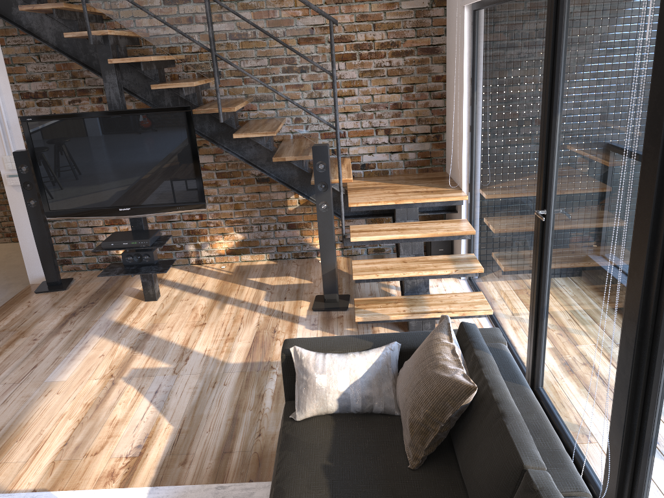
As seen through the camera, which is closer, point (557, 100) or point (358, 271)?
point (557, 100)

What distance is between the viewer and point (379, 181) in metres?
4.86

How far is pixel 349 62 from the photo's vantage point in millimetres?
4769

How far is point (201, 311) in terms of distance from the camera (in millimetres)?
4391

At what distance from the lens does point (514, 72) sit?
315cm

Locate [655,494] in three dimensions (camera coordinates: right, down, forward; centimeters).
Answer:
(108, 79, 193)

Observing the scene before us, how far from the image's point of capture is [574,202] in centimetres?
247

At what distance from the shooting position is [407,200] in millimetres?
4239

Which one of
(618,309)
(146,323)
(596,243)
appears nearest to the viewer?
(618,309)

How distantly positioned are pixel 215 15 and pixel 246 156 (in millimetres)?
1128

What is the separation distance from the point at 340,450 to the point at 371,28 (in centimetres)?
361

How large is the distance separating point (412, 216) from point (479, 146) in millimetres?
716

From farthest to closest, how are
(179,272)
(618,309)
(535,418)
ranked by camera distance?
(179,272)
(618,309)
(535,418)

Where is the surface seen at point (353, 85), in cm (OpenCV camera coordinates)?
(18, -145, 483)

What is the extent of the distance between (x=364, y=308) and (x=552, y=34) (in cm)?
200

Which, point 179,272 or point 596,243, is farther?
point 179,272

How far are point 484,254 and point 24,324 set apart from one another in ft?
11.4

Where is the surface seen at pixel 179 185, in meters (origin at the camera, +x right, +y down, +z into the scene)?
(-1.10, -0.53, 4.17)

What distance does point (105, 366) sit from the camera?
3690 mm

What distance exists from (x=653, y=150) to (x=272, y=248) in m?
3.92

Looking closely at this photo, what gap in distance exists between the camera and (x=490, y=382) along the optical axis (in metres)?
2.02

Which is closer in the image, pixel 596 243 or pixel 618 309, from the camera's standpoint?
pixel 618 309

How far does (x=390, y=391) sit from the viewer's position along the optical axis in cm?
239
